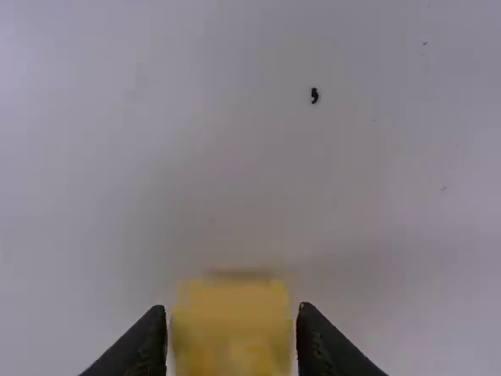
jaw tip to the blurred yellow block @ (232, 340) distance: 1.5 centimetres
